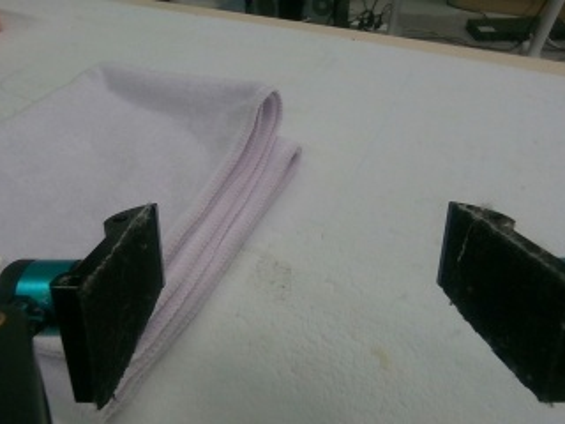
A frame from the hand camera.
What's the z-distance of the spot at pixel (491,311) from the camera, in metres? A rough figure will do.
It's roughly 0.08 metres from the lens.

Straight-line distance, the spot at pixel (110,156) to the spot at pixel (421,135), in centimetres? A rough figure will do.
The distance is about 21 centimetres.

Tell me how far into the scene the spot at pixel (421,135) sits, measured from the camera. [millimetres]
Estimated at 278 millimetres.

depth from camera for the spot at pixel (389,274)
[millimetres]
The depth is 195 millimetres.

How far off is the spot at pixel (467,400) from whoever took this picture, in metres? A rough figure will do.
0.15 metres, roughly.

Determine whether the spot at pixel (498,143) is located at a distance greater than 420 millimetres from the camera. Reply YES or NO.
NO

